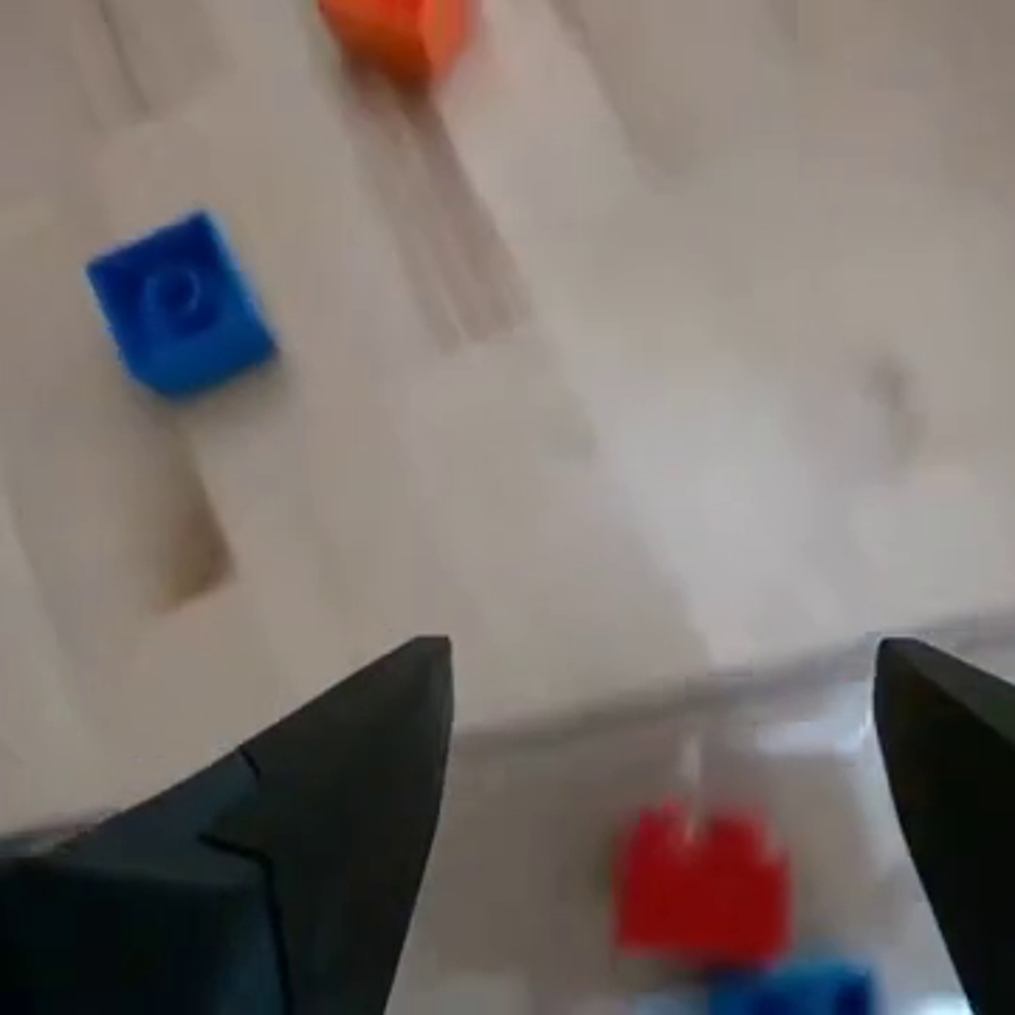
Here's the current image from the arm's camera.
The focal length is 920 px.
The blue block at pixel [181, 308] width?
A. 3.2cm
B. 1.8cm
A.
Which is the more distant of the small orange block at pixel [382, 43] and the red block at pixel [700, 878]?
A. the small orange block
B. the red block
A.
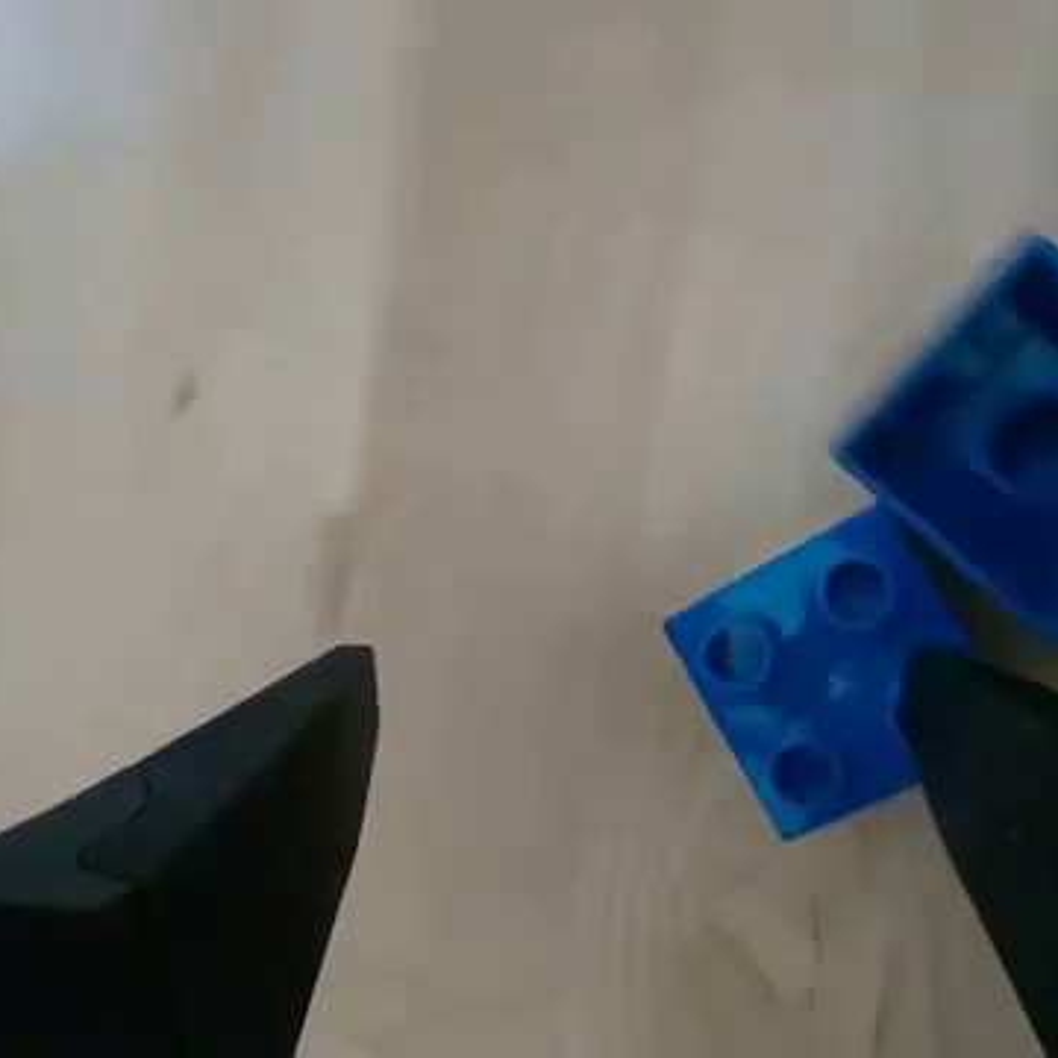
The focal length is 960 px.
The small blue block at pixel [797, 642] width?
A. 1.8cm
B. 2.9cm
B.
